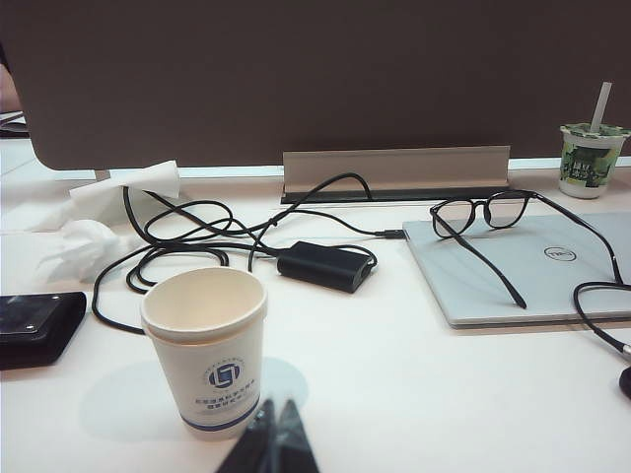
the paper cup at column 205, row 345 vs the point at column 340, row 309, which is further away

point at column 340, row 309

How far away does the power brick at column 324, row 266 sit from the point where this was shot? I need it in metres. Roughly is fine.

0.46

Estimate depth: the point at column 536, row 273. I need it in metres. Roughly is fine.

0.45

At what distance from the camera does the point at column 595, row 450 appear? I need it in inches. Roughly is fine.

11

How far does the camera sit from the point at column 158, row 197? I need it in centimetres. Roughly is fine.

63

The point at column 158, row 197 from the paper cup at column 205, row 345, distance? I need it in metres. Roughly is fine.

0.43

